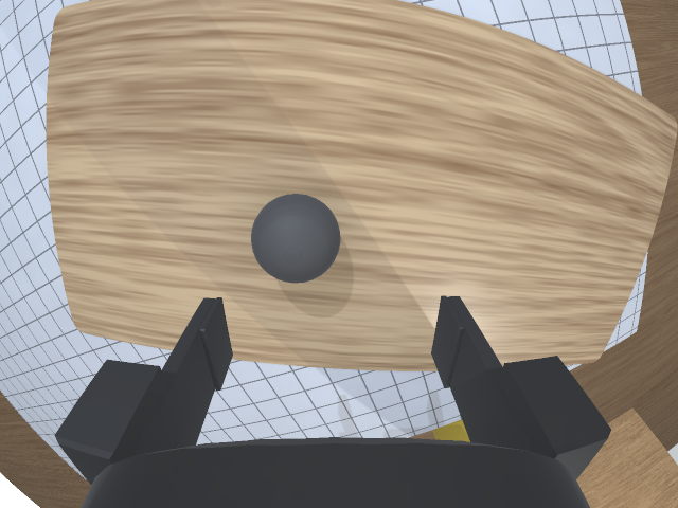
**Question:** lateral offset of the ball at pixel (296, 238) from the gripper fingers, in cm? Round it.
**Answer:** Something like 2 cm left.

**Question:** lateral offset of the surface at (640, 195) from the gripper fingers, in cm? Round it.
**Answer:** Something like 30 cm right.

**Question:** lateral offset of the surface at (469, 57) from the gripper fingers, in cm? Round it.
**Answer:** Something like 10 cm right.

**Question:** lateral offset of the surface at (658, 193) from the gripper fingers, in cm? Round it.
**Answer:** Something like 34 cm right.

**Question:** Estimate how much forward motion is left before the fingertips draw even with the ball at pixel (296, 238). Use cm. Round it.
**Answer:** Roughly 9 cm.

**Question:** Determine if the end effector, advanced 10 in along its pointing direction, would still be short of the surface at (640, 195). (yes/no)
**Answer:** No

